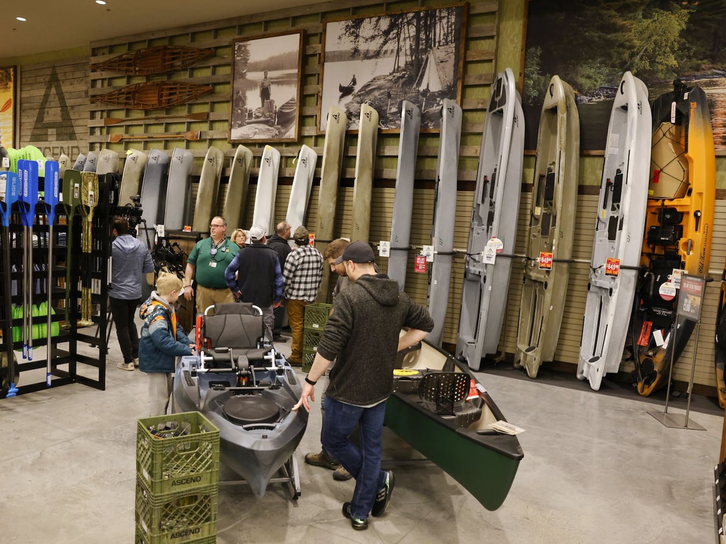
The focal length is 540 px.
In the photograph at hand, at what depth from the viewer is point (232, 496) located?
9.76 ft

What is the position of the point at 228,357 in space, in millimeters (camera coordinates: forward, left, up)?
(3416, 843, -538)

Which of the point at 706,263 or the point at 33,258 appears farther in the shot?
the point at 706,263

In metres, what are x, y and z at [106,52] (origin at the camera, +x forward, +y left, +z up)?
(9.42, 4.45, 3.81)

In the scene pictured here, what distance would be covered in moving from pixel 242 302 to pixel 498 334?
2.79 metres

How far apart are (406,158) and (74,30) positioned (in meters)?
6.57

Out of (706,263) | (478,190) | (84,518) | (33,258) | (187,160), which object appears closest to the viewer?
(84,518)

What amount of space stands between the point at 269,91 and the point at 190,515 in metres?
6.58

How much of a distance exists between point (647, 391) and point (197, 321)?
421 cm

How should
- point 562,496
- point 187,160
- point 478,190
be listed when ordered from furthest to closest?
point 187,160
point 478,190
point 562,496

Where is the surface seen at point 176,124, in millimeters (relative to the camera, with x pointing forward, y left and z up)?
(8721, 2997, 2374)

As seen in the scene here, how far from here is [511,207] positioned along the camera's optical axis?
19.5 feet

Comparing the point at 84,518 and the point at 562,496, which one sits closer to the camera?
the point at 84,518

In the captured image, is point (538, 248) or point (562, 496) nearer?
point (562, 496)

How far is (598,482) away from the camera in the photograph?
11.3ft

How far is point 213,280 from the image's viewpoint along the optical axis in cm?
555

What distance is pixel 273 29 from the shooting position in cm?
775

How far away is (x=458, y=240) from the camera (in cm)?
645

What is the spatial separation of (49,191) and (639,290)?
17.5 ft

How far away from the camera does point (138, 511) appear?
2386mm

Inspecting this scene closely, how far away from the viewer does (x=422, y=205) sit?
261 inches

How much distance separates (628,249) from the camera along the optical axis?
17.2 feet

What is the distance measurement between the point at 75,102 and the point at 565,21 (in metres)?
8.47
